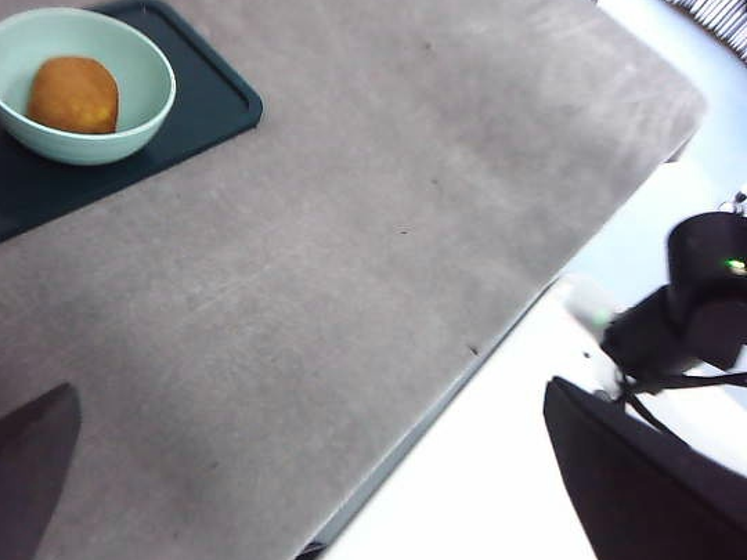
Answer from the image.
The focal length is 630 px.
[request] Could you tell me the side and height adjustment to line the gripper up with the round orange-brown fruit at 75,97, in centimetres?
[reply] 15.6 centimeters left and 1.9 centimeters up should do it.
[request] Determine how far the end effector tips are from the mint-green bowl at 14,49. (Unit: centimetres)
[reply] Around 39.5 centimeters to the mint-green bowl at 14,49.
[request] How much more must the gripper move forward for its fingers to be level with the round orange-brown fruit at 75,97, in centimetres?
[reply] 31.1 centimeters in the pointing direction.
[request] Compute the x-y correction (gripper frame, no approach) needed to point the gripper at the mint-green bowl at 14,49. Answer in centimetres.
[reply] Aligning the claw with the mint-green bowl at 14,49 in gripper coordinates takes 20.2 centimeters left and 4.7 centimeters up.
